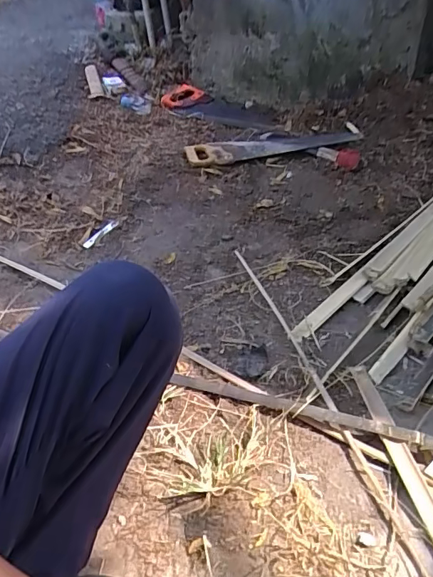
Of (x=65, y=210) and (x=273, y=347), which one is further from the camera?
(x=65, y=210)

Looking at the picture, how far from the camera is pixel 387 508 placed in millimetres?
637

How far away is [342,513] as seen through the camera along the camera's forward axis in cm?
63.7

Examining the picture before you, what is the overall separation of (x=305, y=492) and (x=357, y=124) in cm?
117.5

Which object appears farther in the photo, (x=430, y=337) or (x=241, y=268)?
(x=241, y=268)

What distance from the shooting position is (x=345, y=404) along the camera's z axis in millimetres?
776

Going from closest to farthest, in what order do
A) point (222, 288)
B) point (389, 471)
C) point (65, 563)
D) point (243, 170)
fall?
point (65, 563) < point (389, 471) < point (222, 288) < point (243, 170)

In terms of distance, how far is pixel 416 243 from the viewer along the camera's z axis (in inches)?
39.99

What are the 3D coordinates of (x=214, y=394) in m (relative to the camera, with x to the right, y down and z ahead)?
(-0.003, 0.177, 0.768)

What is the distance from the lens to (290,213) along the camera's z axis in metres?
1.196

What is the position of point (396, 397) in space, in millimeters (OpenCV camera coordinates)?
(306, 185, 786)

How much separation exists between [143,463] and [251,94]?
4.834 feet

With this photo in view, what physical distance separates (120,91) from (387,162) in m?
1.036

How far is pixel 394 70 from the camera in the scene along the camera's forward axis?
142.6 centimetres

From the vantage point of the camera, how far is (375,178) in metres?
1.277

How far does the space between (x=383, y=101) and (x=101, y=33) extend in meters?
1.563

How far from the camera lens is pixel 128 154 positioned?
58.14 inches

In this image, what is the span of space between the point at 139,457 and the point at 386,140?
1120mm

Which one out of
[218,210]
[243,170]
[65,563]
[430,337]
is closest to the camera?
[65,563]

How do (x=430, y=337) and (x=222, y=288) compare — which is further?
(x=222, y=288)

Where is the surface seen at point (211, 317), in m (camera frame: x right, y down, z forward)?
(-0.011, 0.058, 0.937)

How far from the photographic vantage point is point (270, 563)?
1.919 feet

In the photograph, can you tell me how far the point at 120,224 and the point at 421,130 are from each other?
0.891 metres
